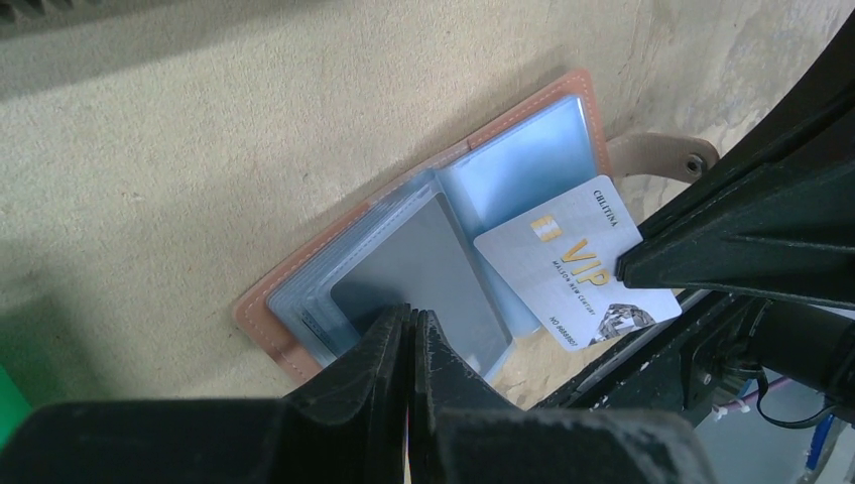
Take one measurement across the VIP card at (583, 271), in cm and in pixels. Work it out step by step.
Real span ≈ 5.4 cm
Endpoints: (524, 304), (640, 241)
Span in the image = √((640 - 524)² + (304 - 241)²) = 132 px
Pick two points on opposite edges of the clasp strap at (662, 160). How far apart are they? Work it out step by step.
Real span ≈ 1.8 cm
Endpoints: (661, 177), (664, 135)
Span in the image = √((664 - 661)² + (177 - 135)²) = 42 px
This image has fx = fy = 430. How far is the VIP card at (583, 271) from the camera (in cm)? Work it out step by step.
Distance from the camera = focal length × real span / span in the image = 430 × 5.4 / 132 = 17.6 cm
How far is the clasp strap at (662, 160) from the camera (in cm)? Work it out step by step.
Distance from the camera = focal length × real span / span in the image = 430 × 1.8 / 42 = 18.4 cm
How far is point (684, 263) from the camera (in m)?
0.156
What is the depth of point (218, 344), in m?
0.142
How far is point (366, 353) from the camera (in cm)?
9.8
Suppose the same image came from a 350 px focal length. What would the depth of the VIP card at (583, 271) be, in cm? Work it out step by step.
Distance from the camera = focal length × real span / span in the image = 350 × 5.4 / 132 = 14.3 cm
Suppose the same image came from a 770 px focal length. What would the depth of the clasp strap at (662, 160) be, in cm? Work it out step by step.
Distance from the camera = focal length × real span / span in the image = 770 × 1.8 / 42 = 33.0 cm
